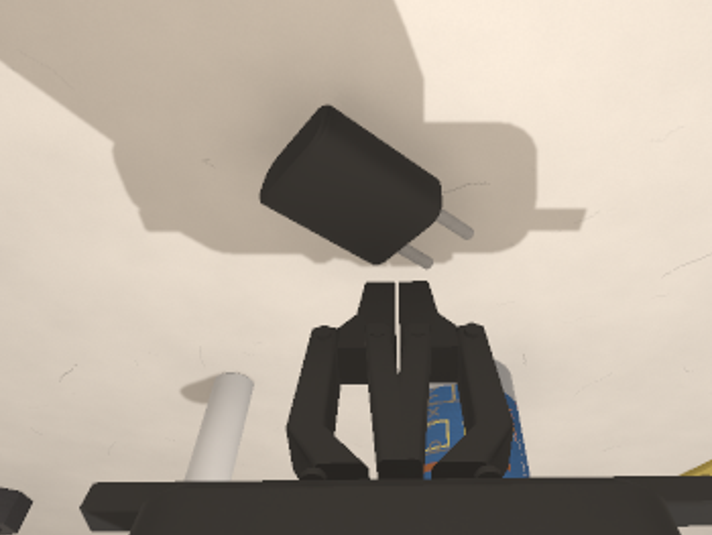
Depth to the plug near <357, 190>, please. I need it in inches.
5.1
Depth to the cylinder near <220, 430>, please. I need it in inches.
9.2
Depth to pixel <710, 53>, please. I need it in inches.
4.4
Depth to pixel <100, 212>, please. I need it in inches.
6.7
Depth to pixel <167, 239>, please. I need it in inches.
7.1
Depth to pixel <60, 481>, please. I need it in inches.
15.0
